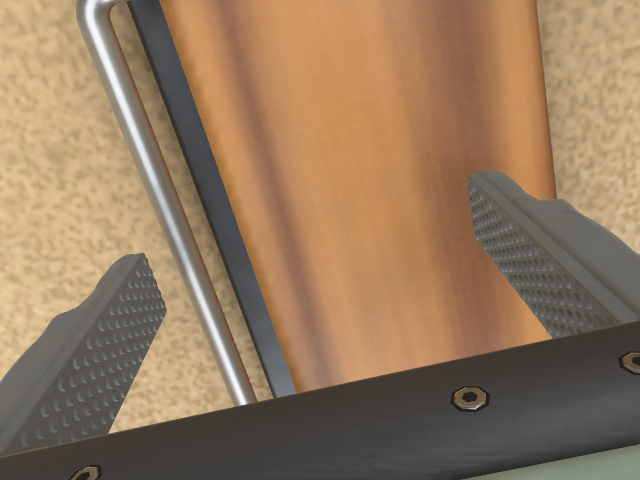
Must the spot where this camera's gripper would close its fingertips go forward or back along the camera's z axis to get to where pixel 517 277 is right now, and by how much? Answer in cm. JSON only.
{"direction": "back", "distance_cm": 4.2}

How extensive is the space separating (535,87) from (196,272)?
14.4 centimetres

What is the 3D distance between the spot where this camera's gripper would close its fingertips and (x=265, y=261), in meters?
0.04

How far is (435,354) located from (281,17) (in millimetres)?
153

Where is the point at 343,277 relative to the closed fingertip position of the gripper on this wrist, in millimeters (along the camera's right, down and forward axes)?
(13, 13, 37)

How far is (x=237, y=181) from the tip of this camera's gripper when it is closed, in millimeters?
41

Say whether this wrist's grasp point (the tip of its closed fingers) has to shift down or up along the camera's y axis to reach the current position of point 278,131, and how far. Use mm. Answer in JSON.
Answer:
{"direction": "up", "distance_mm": 42}

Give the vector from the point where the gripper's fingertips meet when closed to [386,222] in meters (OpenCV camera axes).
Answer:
(0.030, -0.009, 0.030)

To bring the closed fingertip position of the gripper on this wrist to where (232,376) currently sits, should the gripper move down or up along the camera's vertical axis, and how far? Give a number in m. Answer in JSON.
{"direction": "down", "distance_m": 0.052}

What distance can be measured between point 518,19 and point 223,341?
0.16 meters

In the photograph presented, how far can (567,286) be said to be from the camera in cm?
10.9

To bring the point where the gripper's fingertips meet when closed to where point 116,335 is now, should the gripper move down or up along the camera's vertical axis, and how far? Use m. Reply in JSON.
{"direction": "down", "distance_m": 0.025}

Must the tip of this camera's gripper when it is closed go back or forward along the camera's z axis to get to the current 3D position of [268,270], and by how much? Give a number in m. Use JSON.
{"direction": "forward", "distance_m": 0.032}

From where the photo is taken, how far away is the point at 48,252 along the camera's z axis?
23.7 cm

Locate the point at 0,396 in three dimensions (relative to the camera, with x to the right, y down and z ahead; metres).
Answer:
(-0.069, 0.034, 0.117)

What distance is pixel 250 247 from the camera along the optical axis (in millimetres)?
216

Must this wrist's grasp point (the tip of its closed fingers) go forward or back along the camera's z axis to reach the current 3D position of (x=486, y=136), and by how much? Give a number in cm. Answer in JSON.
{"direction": "forward", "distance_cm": 2.2}

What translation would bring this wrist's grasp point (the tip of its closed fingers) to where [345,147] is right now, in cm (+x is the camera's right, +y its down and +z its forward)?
(1.3, -3.7, 1.8)

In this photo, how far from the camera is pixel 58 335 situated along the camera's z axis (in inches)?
5.41

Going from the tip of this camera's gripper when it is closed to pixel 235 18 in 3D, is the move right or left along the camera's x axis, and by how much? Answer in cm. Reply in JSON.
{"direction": "left", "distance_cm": 2.6}
